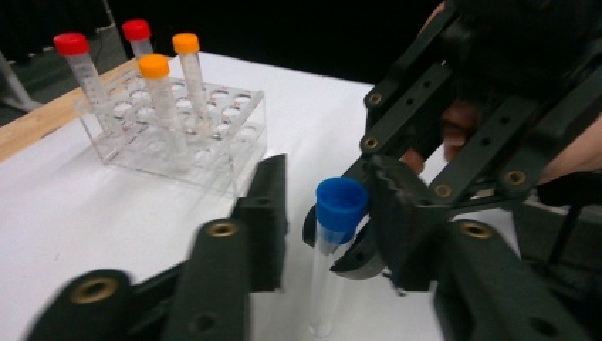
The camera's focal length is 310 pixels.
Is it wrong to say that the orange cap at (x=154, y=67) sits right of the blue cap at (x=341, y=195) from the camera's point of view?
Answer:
yes
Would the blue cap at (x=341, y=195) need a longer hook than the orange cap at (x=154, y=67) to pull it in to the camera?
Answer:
no
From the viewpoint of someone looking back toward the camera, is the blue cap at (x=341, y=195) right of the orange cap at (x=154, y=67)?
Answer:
no
